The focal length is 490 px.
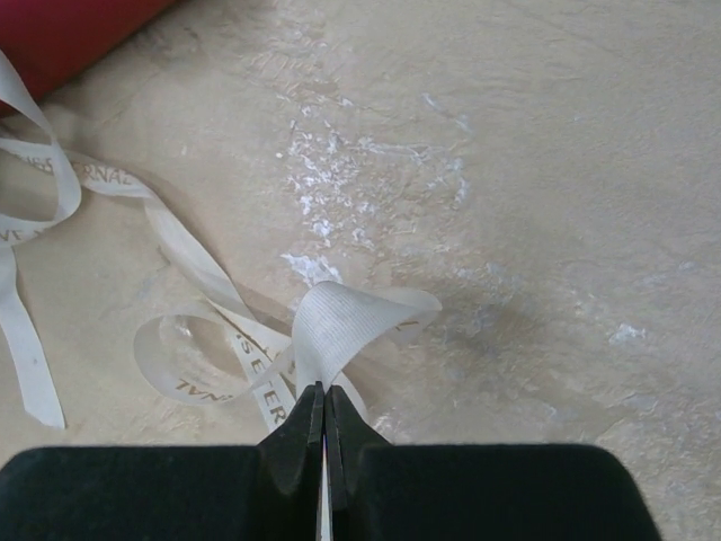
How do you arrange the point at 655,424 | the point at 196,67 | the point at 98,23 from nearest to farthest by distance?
the point at 655,424 < the point at 98,23 < the point at 196,67

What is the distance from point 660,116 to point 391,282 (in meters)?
0.12

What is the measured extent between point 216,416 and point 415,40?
209 mm

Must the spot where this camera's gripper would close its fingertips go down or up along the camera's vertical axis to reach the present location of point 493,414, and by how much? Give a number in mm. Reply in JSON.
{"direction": "down", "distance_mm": 25}

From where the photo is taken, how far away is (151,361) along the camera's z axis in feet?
0.87

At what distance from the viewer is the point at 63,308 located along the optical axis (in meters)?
0.28

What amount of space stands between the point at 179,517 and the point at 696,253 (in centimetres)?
21.7

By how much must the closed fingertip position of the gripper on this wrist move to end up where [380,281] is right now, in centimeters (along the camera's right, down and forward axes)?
(2.0, -3.3, 8.3)

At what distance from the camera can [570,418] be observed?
0.685 feet

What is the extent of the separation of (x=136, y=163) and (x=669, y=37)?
25.3cm

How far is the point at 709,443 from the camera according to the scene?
19.5cm

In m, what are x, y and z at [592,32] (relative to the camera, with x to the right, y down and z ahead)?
(0.092, -0.095, 0.201)

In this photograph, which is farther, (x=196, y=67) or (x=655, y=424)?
(x=196, y=67)

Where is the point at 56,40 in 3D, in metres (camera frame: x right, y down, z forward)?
(-0.148, -0.112, 0.229)

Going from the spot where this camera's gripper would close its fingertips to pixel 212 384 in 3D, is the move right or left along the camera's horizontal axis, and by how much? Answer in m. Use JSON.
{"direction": "left", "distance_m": 0.068}

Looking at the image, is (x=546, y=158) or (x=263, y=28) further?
(x=263, y=28)

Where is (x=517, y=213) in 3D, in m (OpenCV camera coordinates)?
(0.066, -0.024, 0.211)

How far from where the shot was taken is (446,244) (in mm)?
220

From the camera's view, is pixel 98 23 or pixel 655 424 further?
pixel 98 23

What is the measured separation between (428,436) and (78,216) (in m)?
0.23

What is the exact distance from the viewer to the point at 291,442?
92 millimetres

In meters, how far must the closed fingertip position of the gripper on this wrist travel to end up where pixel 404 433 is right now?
0.10

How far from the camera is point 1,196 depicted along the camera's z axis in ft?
0.95

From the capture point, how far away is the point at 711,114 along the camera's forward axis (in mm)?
191

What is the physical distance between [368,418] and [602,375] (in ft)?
0.34

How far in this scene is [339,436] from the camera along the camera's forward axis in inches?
3.73

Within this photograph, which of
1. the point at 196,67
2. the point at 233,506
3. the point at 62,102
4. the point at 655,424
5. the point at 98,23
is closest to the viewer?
the point at 233,506
